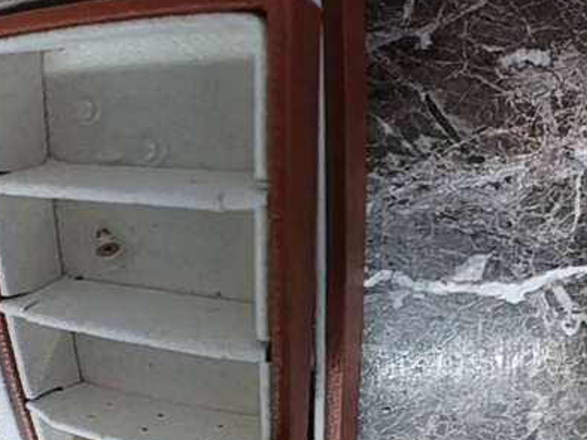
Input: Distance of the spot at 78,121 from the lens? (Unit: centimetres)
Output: I'd say 8.3 cm.
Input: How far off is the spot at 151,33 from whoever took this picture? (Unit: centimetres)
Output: Looks like 6.5 cm.
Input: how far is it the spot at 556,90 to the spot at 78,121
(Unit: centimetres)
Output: They're about 13.0 cm apart.
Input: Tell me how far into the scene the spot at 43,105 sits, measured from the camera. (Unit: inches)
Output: Depth: 3.3 in.
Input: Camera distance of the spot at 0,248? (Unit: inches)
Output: Looks like 3.3 in.
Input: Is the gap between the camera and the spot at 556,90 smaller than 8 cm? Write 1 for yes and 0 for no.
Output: 0
